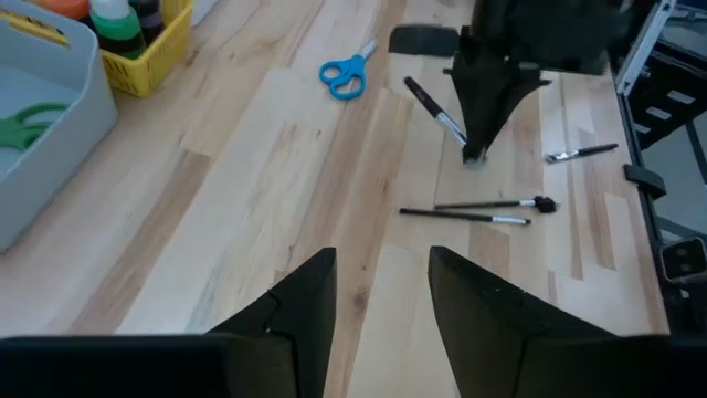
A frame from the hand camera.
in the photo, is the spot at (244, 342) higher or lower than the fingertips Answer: lower
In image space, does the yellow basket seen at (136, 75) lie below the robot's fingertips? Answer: no
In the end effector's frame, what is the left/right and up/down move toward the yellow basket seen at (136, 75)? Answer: 20.8 centimetres left, 5.4 centimetres up
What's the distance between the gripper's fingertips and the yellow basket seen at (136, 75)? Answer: ~32.3 centimetres
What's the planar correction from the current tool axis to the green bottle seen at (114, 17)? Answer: 20.7 centimetres left, 9.9 centimetres up
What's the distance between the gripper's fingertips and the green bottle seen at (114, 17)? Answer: ~32.0 centimetres
